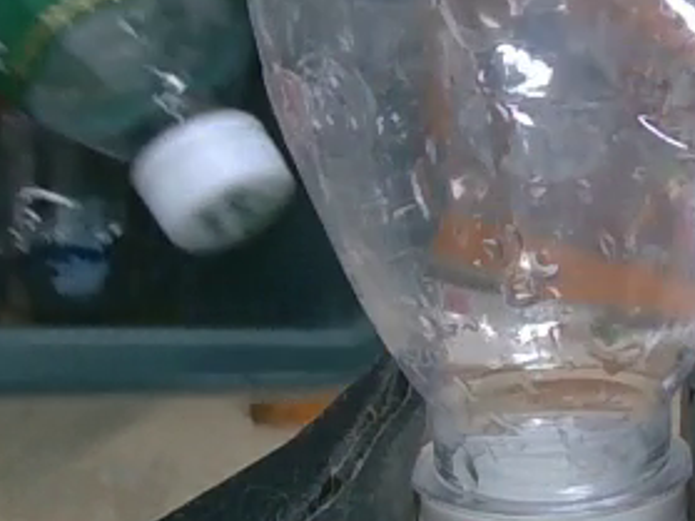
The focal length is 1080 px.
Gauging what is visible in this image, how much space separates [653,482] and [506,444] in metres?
0.016

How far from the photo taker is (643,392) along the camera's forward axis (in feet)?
0.358

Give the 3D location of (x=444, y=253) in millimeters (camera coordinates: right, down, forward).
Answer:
(10, -1, 108)

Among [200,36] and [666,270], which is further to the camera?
[200,36]

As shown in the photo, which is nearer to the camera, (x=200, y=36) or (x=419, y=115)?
(x=419, y=115)

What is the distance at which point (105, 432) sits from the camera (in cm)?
54.3

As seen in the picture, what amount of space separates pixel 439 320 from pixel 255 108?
16.4 centimetres

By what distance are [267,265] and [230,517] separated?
0.164 metres

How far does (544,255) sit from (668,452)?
1.09 inches

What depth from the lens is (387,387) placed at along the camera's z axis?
126mm

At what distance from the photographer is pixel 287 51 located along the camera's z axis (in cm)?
11.0

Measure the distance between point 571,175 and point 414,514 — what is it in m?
0.041

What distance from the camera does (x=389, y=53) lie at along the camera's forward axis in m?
0.105

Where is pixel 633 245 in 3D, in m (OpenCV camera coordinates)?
(0.029, -0.001, 0.105)

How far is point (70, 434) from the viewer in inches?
21.11

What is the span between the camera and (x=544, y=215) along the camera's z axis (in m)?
0.104

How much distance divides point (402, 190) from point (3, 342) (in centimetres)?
10.2

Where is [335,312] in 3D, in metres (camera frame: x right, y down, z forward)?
(-0.002, 0.010, 0.223)

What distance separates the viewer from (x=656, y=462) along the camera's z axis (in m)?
0.112

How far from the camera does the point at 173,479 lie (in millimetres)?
548
